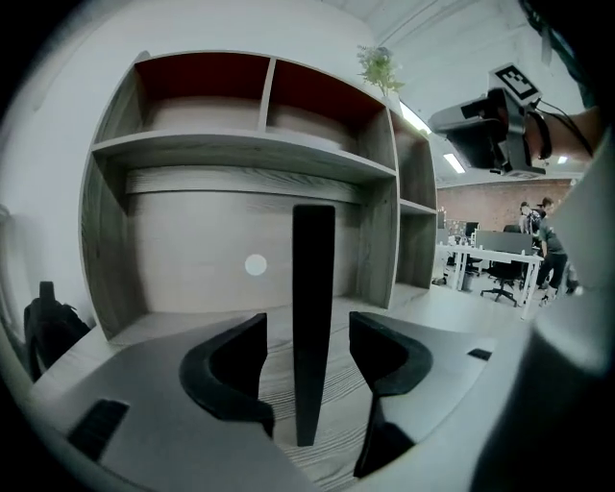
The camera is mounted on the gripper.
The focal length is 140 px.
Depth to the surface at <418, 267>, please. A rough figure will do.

18 inches from the camera.

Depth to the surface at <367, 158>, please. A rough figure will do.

15 inches from the camera.

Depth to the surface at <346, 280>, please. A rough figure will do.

17 inches from the camera.

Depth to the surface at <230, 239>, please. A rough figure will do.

12 inches from the camera.

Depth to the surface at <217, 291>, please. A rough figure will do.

12 inches from the camera.

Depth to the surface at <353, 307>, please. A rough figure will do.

14 inches from the camera.

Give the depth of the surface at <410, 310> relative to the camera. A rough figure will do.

About 12 inches from the camera.

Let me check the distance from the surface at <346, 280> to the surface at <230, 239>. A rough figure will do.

About 13 inches.

